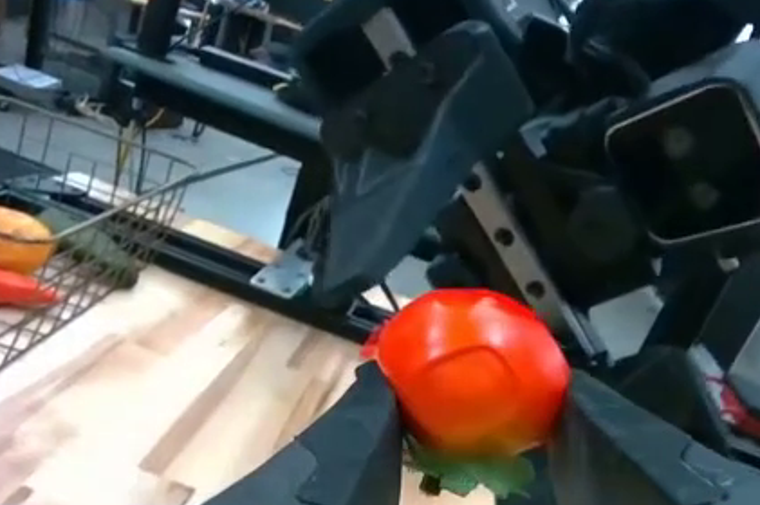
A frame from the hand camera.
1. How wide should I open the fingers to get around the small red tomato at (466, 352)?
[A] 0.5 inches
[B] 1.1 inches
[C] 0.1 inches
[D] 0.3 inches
B
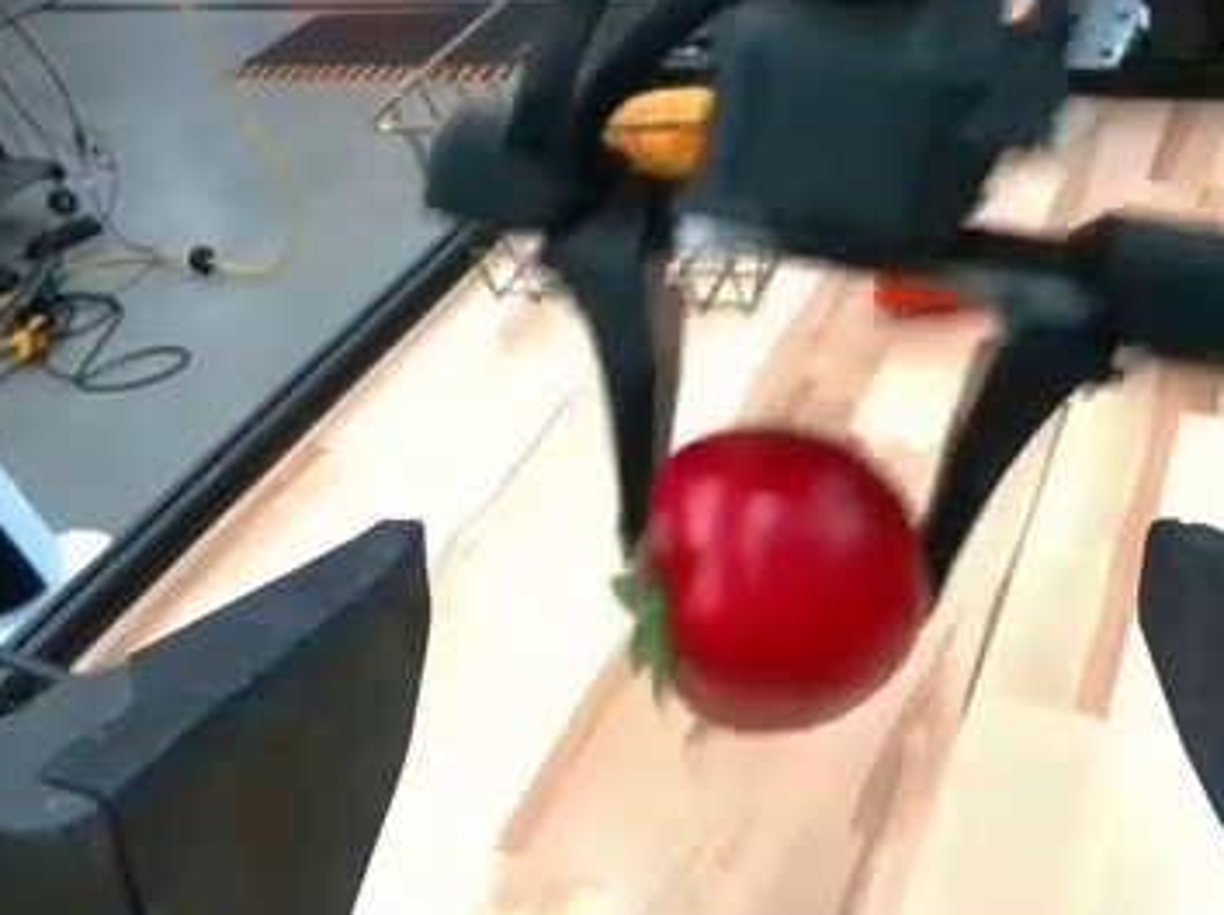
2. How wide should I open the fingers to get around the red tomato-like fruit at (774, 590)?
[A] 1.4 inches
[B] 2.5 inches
B
